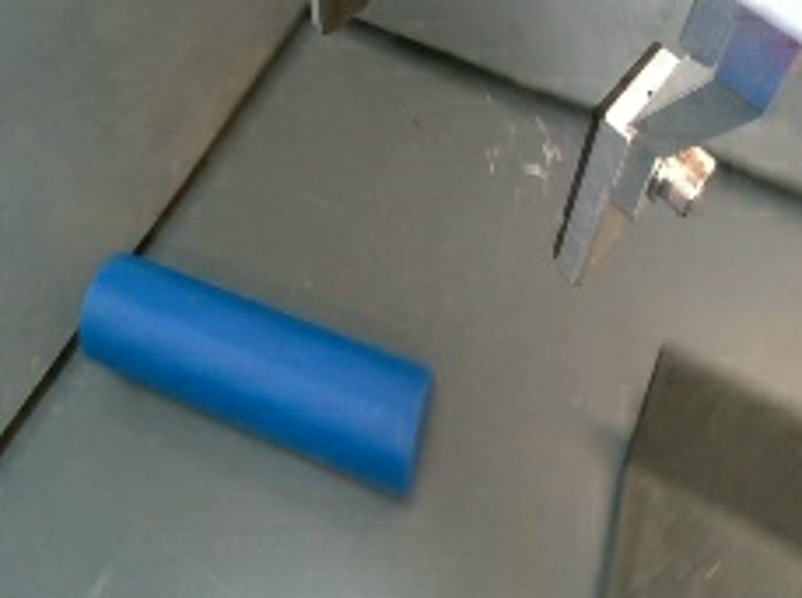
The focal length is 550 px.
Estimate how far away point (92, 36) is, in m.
0.276
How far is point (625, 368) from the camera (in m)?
0.256
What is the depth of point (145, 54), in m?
0.294
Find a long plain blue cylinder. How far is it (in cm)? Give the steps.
Location: (355, 407)
Opposite edges: (84, 300), (419, 434)
Span in pixels = sqrt((419 - 84)^2 + (434 - 300)^2) = 361 px
Real span ≈ 15.0 cm
Distance = focal length * real span / span in pixels = 550 * 15.0 / 361 = 22.9 cm
